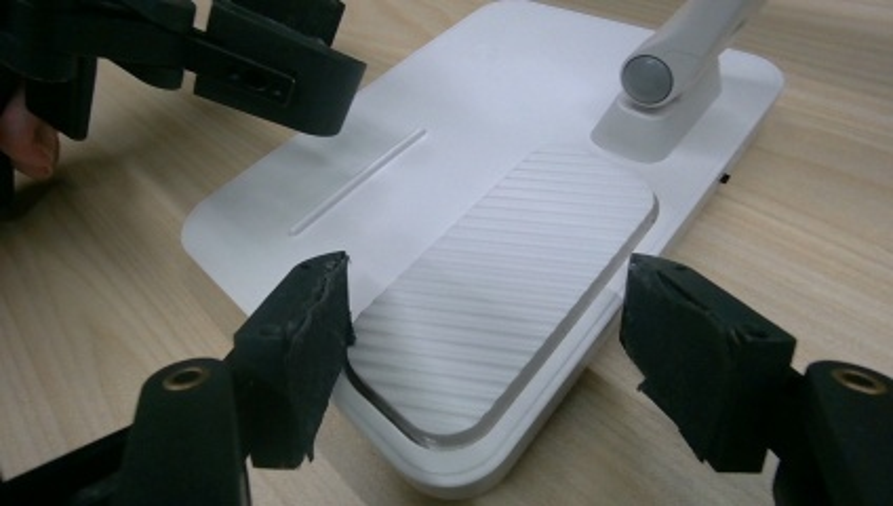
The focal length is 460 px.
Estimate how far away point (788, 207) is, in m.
0.136
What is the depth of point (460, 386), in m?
0.096
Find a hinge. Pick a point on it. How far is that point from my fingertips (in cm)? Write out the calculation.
Where the fingertips would meet: at (482, 279), depth ≈ 11.2 cm
Hinge: at (662, 81), depth ≈ 11.3 cm
Forward = object depth - fingertip depth = 11.3 - 11.2 = 0.1 cm
Right of the fingertips ≈ 4.5 cm
Down from the fingertips ≈ -4.9 cm
Straight-line distance = sqrt(forward^2 + right^2 + down^2) = sqrt(0.1^2 + 4.5^2 + (-4.9)^2) = 6.7 cm
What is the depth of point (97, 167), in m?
0.181
